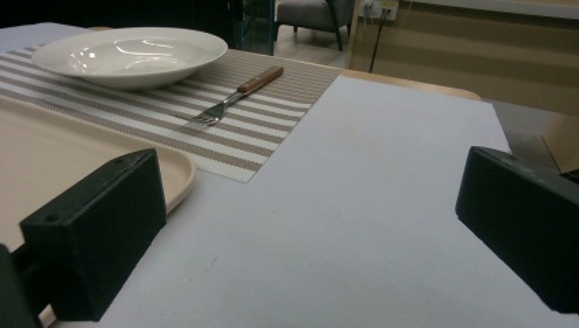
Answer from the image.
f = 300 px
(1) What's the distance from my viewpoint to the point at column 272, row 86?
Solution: 37.4 centimeters
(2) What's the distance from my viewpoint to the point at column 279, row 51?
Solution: 314.8 centimeters
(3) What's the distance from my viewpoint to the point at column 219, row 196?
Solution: 20.5 centimeters
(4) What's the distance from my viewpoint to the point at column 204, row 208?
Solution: 19.5 centimeters
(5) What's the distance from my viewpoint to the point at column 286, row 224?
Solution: 18.7 centimeters
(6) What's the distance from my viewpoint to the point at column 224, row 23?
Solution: 151.3 centimeters
